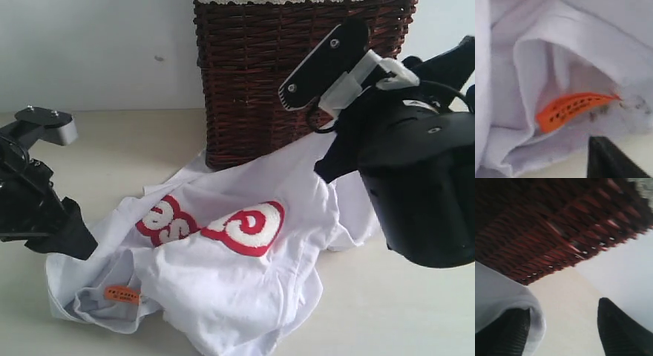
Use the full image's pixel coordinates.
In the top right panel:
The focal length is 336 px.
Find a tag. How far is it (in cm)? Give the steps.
Location: (574, 109)
Edge pixels: (537, 123), (600, 93)
Apparent size = √((600 - 537)² + (123 - 93)²) = 70 px
True size ≈ 4.6 cm
Depth = focal length × true size / apparent size = 336 × 4.6 / 70 = 22.1 cm
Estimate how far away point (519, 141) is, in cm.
21.8
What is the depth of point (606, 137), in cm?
11.2
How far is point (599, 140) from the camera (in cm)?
11.2
